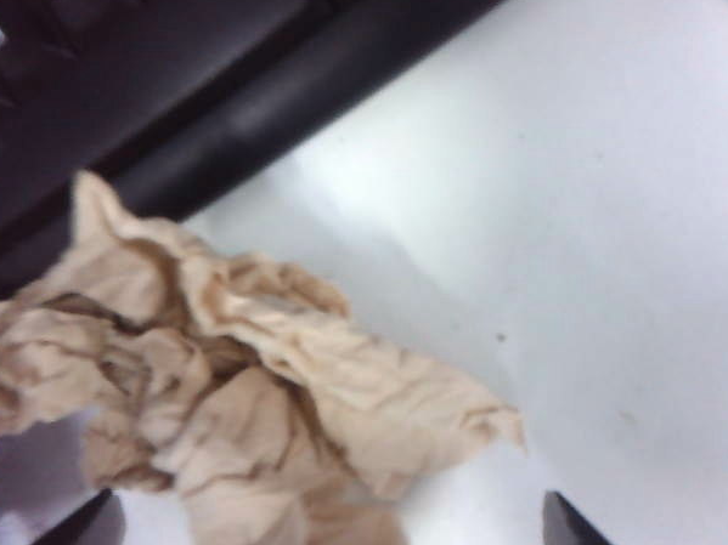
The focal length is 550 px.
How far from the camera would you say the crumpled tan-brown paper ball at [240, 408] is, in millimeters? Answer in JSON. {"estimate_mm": 104}
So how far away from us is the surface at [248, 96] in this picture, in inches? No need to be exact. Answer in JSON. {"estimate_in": 4}
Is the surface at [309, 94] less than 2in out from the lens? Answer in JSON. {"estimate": false}
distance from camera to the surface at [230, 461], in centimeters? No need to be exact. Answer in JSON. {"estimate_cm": 10}
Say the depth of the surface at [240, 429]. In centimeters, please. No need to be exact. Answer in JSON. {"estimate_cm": 10}
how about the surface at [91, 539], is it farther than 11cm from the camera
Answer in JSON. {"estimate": false}
